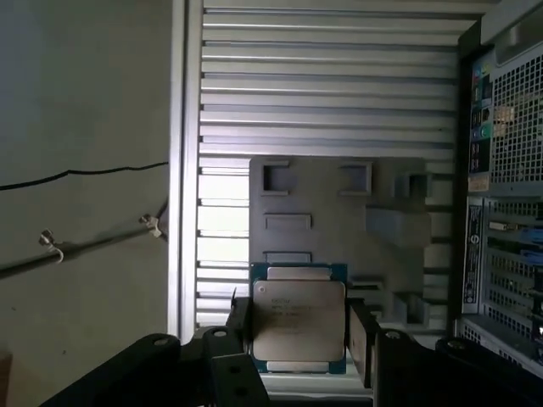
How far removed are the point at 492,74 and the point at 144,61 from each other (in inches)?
47.20

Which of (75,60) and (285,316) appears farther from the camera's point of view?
(75,60)

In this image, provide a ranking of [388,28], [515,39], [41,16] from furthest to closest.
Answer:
[41,16]
[388,28]
[515,39]

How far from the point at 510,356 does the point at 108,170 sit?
1297mm

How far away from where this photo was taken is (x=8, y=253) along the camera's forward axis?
4.179 ft

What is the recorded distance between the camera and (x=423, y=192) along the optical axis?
0.381m

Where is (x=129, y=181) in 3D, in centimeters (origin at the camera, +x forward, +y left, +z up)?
(125.8, 53.8, 9.7)

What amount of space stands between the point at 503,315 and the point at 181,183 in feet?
1.303

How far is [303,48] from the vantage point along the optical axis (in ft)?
1.357

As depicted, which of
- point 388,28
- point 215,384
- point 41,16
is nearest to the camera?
point 215,384

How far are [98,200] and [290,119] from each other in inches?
42.74

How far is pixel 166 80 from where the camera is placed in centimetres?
123.9

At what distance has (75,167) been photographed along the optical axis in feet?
4.125

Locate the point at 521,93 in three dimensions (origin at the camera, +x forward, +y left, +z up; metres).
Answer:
(0.315, -0.237, 0.108)

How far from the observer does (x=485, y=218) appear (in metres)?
0.391

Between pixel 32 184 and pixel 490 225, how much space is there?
147.4cm

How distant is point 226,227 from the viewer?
42.5 centimetres

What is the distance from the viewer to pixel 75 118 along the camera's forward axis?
1251 mm

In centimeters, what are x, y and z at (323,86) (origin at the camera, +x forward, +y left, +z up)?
(41.5, -6.4, 15.0)

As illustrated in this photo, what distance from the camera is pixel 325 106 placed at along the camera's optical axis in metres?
0.416

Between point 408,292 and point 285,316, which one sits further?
point 408,292

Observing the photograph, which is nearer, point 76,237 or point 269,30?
point 269,30

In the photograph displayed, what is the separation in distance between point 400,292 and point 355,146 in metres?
0.192
